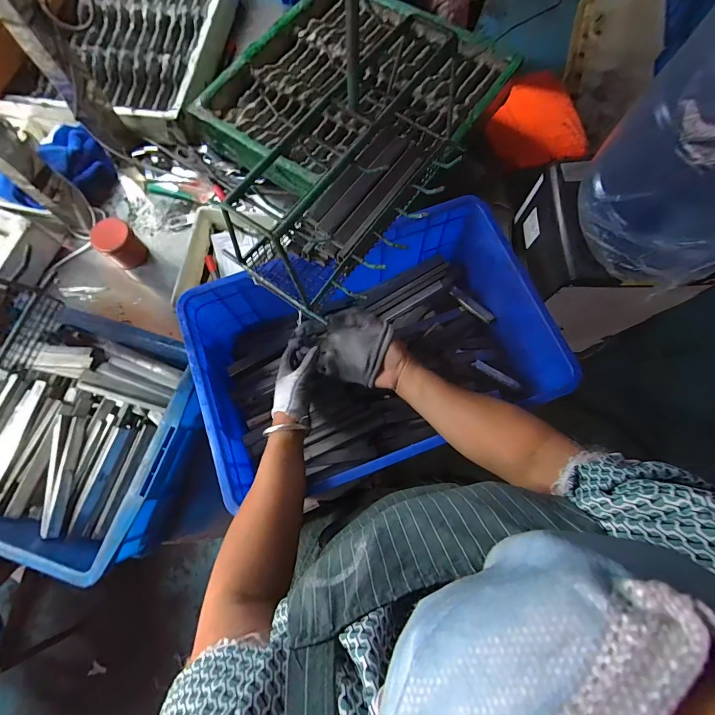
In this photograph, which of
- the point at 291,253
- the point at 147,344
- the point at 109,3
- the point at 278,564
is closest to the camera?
the point at 278,564

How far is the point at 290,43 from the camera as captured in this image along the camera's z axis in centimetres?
87.8

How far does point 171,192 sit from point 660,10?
1939 millimetres

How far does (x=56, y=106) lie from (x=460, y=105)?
0.903 meters

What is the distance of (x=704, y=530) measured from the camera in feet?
0.665

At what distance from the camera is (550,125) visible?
1.033 meters

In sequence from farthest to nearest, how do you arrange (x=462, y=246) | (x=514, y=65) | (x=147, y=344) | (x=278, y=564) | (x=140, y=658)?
(x=140, y=658) → (x=514, y=65) → (x=462, y=246) → (x=147, y=344) → (x=278, y=564)

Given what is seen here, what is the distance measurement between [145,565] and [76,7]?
5.116ft

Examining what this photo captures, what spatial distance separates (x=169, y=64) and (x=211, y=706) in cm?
114.8

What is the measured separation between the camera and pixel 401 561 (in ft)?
0.916

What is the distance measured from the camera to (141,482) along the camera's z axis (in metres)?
0.533

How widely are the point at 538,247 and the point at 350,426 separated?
0.507 m

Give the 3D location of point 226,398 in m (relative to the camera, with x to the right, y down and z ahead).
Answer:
(-0.214, 0.067, 0.610)

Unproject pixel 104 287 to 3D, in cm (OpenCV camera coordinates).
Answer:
(-55.3, -15.4, 81.9)

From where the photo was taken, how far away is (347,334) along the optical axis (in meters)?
0.545

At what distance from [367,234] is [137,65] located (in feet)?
2.797

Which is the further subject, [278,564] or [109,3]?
[109,3]

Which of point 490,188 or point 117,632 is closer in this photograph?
point 490,188

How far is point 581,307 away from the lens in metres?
0.897

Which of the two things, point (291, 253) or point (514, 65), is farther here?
point (514, 65)

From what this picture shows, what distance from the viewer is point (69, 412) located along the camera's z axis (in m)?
0.619

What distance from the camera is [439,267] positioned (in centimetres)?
67.7

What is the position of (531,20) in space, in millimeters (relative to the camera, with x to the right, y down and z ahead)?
(748, -1447, 1604)
